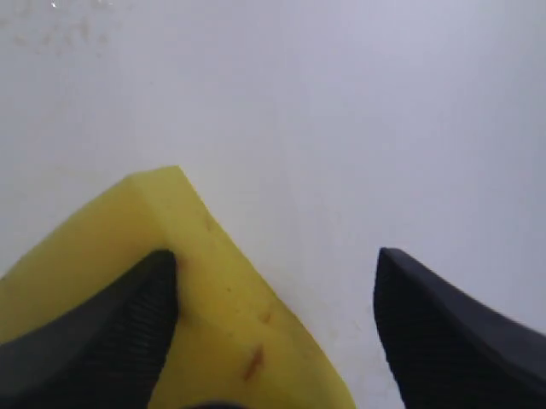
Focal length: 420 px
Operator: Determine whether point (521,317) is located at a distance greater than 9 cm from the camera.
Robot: Yes.
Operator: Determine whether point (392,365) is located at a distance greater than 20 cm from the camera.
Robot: No.
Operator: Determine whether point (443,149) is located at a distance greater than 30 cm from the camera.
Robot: No.
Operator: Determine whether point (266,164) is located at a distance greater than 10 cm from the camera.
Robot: Yes.
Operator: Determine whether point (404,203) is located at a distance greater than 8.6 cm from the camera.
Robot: Yes.
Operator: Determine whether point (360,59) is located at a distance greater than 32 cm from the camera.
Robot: No.
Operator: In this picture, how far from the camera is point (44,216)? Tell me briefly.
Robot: Maybe 17.6 cm.
